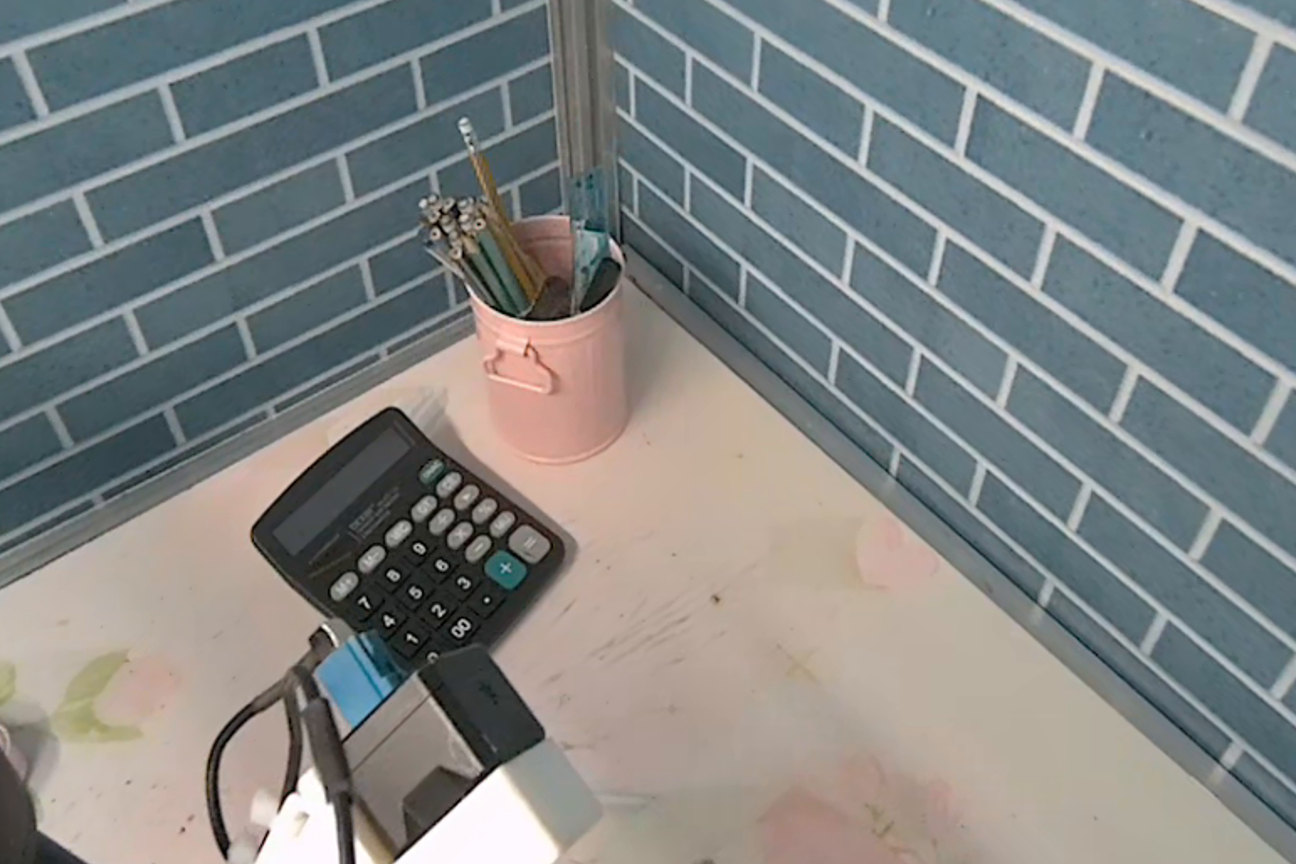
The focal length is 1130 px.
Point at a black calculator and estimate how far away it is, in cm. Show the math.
Location: (404, 545)
Opposite edges: (306, 469), (510, 623)
Size in pixels = sqrt((510 - 306)^2 + (623 - 469)^2) = 256 px
True size ≈ 15.1 cm
Depth = focal length * true size / size in pixels = 1130 * 15.1 / 256 = 66.7 cm
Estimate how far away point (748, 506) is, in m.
0.710
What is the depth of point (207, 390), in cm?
77.1
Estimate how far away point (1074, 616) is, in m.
0.659
